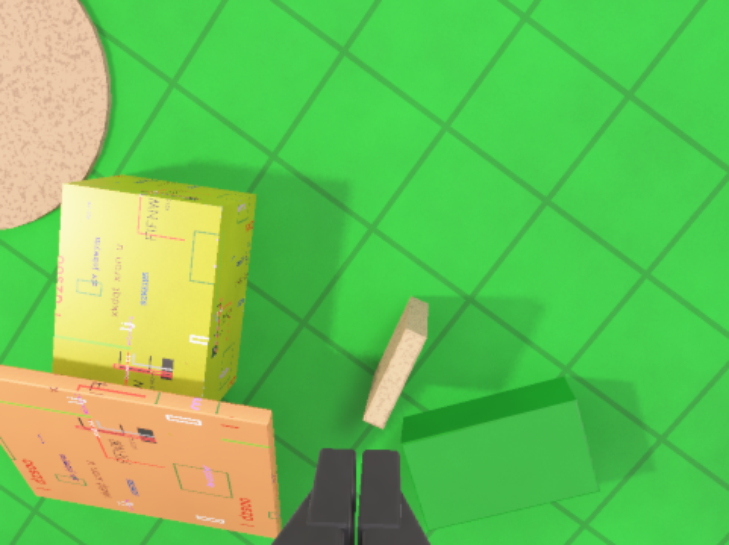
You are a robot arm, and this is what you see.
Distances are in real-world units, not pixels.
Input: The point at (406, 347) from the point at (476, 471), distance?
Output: ~60 mm
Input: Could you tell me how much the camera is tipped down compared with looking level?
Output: ~79 degrees
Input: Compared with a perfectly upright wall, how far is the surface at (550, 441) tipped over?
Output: ~90 degrees
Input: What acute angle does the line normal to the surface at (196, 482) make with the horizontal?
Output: ~48 degrees
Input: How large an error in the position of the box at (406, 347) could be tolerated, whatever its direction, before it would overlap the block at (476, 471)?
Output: ~15 mm
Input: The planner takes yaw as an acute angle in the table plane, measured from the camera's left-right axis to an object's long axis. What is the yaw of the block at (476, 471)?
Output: ~17 degrees
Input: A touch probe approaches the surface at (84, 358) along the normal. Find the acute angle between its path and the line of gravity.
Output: ~0 degrees
